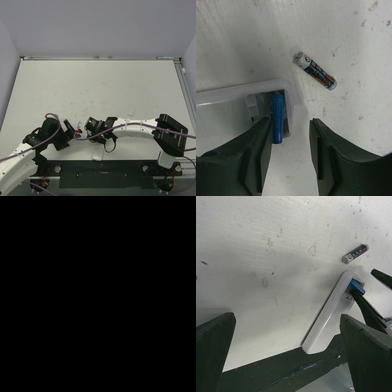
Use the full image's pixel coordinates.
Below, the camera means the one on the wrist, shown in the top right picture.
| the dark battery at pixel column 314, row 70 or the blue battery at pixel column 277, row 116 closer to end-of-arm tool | the blue battery |
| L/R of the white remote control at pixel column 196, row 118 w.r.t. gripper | left |
